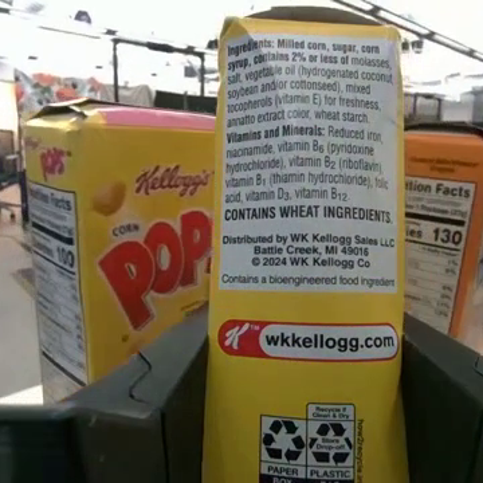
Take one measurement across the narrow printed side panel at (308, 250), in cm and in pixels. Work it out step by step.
True size ≈ 3.5 cm
Opposite edges: (215, 250), (400, 250)
Size in the image = 400 − 215 = 185 px
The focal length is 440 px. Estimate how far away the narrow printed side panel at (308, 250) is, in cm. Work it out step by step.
Depth = focal length × true size ÷ size in the image = 440 × 3.5 ÷ 185 = 8.3 cm
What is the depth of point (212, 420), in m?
0.079
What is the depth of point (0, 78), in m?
4.786
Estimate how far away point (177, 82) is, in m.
4.865
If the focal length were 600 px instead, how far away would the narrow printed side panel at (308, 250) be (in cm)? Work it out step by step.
Depth = focal length × true size ÷ size in the image = 600 × 3.5 ÷ 185 = 11.4 cm
